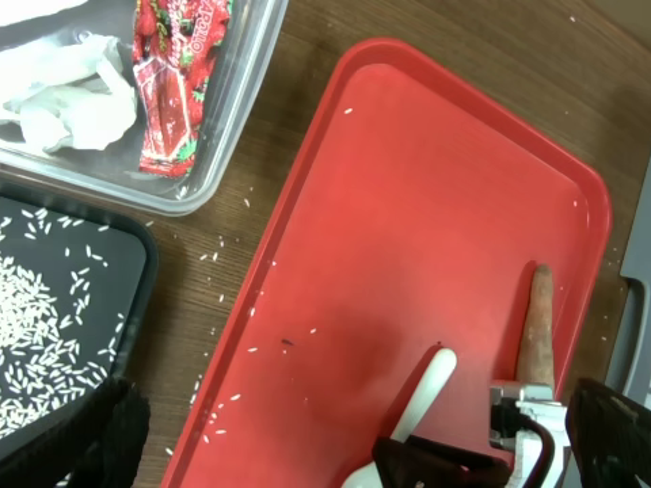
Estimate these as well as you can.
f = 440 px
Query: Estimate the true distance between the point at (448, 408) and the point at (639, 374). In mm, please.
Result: Around 184 millimeters
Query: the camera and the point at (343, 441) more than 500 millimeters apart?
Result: No
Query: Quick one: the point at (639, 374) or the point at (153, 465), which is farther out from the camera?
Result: The point at (639, 374)
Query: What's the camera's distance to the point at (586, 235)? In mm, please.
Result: Around 404 millimeters
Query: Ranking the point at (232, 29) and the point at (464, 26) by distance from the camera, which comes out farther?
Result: The point at (464, 26)
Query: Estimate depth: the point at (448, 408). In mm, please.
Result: Around 361 millimeters
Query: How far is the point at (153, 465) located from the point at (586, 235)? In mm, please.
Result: Around 409 millimeters
